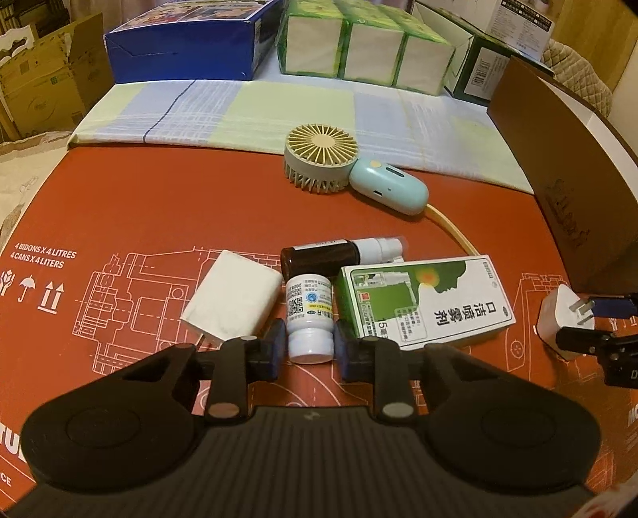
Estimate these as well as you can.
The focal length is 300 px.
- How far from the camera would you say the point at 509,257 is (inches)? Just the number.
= 9.2
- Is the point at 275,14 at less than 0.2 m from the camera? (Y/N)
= N.
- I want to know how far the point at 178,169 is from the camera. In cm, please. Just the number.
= 24.8
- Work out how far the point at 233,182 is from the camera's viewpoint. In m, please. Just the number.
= 0.245
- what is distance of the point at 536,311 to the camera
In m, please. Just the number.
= 0.203
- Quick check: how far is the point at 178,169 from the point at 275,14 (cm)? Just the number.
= 35.9
